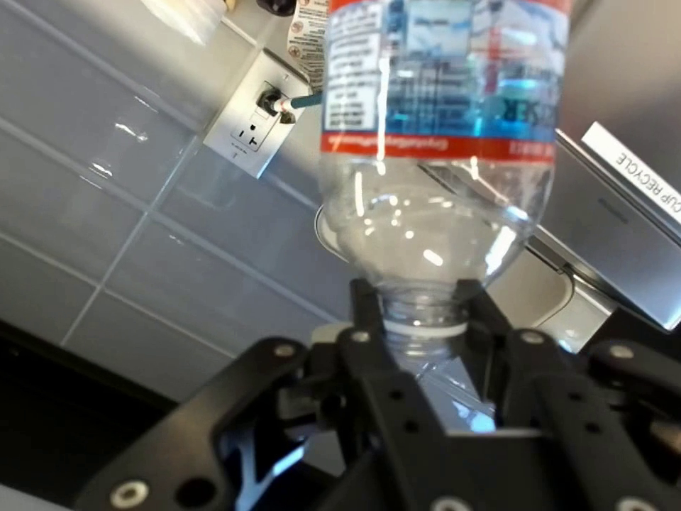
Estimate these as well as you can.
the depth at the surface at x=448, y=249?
14.5 centimeters
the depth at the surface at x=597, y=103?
29.9 centimeters
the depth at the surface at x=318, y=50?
47.9 centimeters
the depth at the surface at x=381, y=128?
13.8 centimeters
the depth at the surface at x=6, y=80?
47.6 centimeters
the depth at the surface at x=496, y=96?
13.3 centimeters
